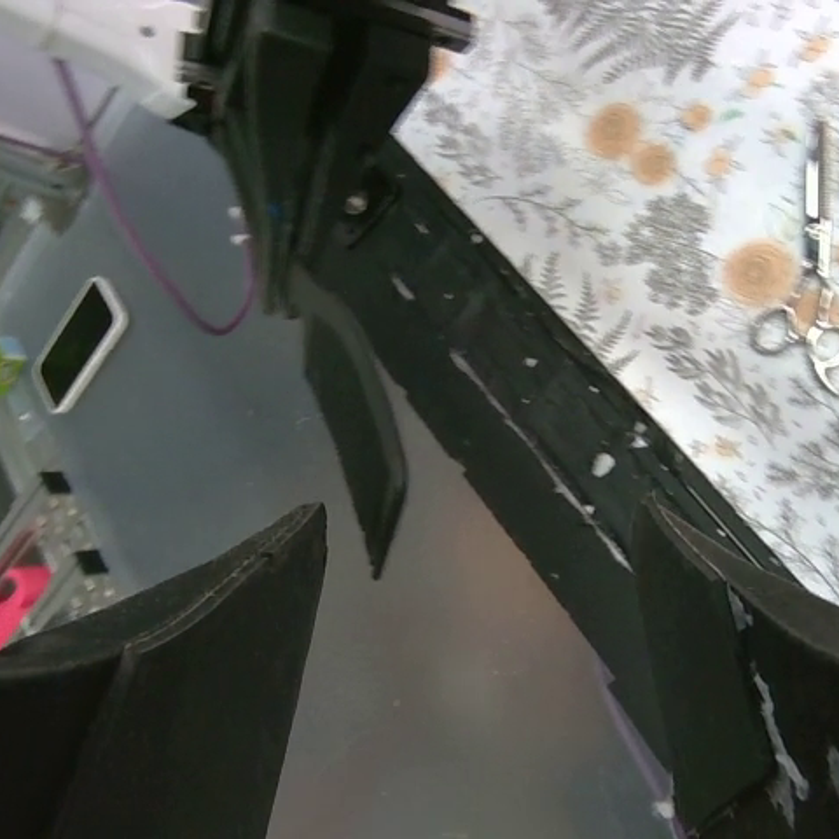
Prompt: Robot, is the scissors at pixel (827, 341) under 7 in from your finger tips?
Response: No

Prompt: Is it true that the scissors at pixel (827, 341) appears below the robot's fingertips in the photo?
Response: No

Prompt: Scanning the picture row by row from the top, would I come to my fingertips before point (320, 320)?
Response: No

